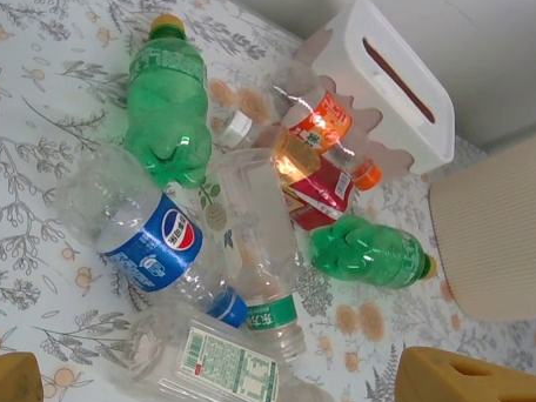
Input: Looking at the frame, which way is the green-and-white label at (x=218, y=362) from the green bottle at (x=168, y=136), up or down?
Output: Down.
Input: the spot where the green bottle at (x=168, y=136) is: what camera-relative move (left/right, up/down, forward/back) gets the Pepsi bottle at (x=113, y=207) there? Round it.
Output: 3 cm right, 5 cm up and 4 cm forward.
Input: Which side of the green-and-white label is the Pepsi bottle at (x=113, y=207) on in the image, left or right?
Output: Left.
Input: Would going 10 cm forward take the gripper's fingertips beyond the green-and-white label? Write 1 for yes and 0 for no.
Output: 0
